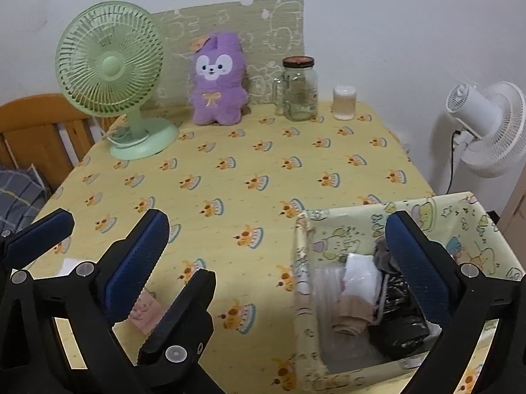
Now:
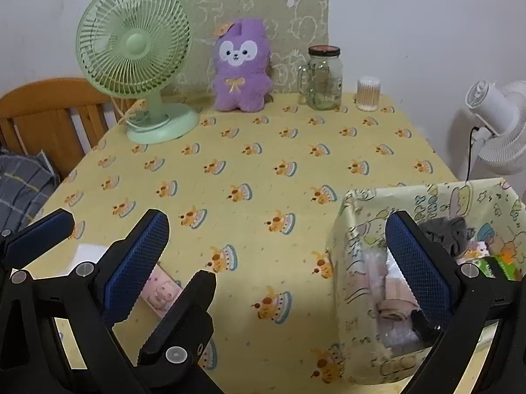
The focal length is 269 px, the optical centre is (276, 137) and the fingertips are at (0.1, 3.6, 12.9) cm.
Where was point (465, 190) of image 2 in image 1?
[427, 206]
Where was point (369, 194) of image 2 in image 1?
[321, 214]
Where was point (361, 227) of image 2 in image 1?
[317, 244]
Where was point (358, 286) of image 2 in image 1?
[300, 306]
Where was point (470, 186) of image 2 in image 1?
[432, 203]
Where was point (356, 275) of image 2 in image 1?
[299, 294]
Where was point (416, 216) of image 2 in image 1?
[375, 232]
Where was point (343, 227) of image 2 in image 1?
[295, 247]
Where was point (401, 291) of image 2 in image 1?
[354, 307]
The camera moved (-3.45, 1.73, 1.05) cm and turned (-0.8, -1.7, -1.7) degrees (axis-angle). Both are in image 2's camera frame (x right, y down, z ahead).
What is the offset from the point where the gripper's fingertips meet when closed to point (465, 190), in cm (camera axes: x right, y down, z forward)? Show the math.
In image 1: (427, 206)
Lens distortion: too large to triangulate
Estimated depth ≈ 21.4 cm
Right of the camera ≈ 18.7 cm
Down from the camera ≈ 5.3 cm
Offset = (right, down, depth) - fingertips = (18.7, 5.3, 21.4) - (0.1, 3.6, 12.9) = (18.6, 1.7, 8.5) cm
Would closing now pinch that exact spot? no
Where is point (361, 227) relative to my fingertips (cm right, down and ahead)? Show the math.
In image 1: (317, 244)
Lens distortion: too large to triangulate
Estimated depth ≈ 23.4 cm
Right of the camera ≈ 8.0 cm
Down from the camera ≈ 8.5 cm
Offset = (right, down, depth) - fingertips = (8.0, 8.5, 23.4) - (0.1, 3.6, 12.9) = (7.9, 4.9, 10.5) cm
Would closing now pinch that exact spot? no
